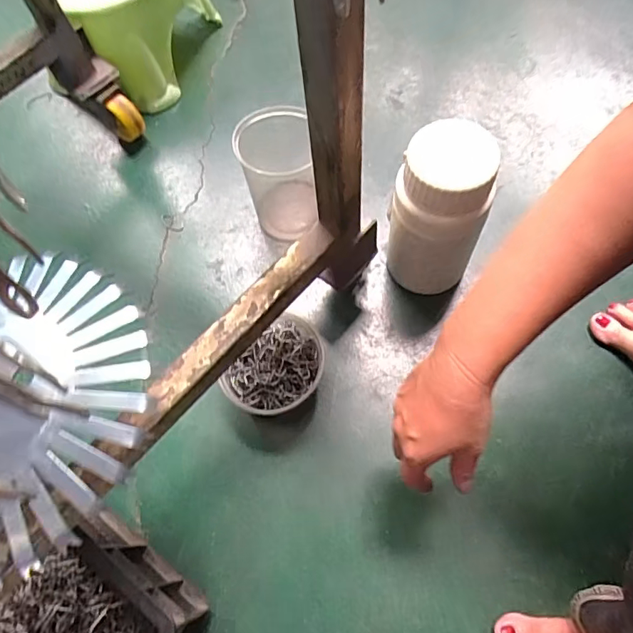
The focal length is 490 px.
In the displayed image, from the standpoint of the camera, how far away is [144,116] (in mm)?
715

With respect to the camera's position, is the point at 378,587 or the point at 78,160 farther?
the point at 78,160

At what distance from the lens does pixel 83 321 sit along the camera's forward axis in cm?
30.8

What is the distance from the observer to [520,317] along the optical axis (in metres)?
0.311

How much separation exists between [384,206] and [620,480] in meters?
0.421

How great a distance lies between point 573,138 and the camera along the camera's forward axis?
2.259ft

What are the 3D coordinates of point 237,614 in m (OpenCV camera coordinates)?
(-0.077, 0.292, 0.482)

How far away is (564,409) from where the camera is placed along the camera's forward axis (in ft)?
1.795

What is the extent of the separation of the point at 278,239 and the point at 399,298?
6.99 inches

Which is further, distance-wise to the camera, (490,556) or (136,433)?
(490,556)

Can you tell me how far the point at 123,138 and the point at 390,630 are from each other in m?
0.713

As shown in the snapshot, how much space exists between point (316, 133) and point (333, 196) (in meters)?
0.070

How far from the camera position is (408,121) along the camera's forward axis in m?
0.725

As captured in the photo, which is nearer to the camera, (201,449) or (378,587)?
(378,587)

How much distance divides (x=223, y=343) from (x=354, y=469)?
0.215m

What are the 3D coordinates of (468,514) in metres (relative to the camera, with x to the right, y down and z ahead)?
(0.156, 0.203, 0.504)

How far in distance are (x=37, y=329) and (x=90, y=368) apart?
0.041 m

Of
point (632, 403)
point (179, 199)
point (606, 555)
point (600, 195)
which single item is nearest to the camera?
point (600, 195)

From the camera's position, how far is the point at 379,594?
1.592 feet

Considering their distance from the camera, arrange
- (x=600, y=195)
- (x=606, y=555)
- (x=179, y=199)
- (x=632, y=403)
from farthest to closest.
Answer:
1. (x=179, y=199)
2. (x=632, y=403)
3. (x=606, y=555)
4. (x=600, y=195)

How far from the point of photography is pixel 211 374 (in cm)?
42.2

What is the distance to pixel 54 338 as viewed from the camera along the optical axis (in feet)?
0.985

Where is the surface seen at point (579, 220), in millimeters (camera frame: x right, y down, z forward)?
(154, -56, 287)
